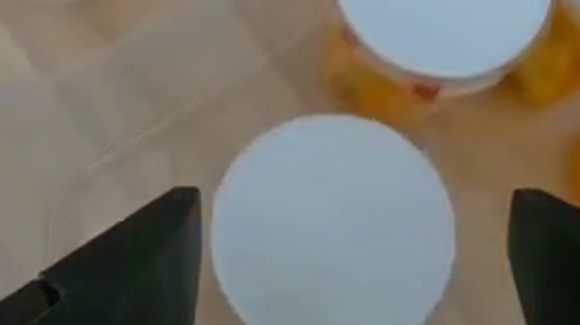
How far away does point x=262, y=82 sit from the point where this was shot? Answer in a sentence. The camera is separated from point x=262, y=82 by 20.8 cm.
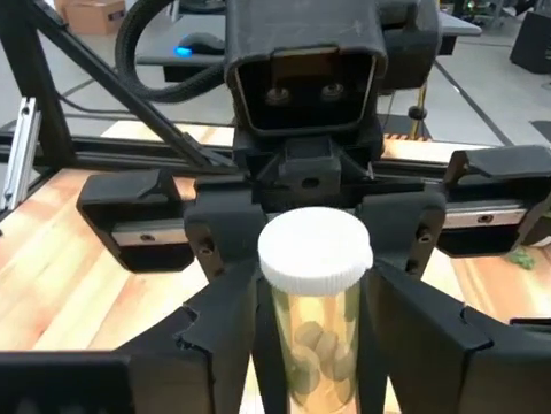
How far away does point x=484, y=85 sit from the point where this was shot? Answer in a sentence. The camera is separated from point x=484, y=85 by 356.8 cm.
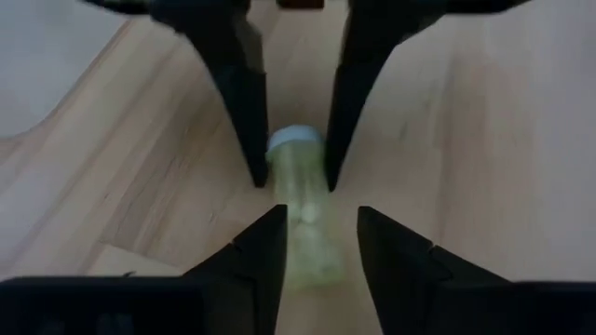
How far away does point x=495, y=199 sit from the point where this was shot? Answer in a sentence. The camera is separated from point x=495, y=199 by 14.4 cm.
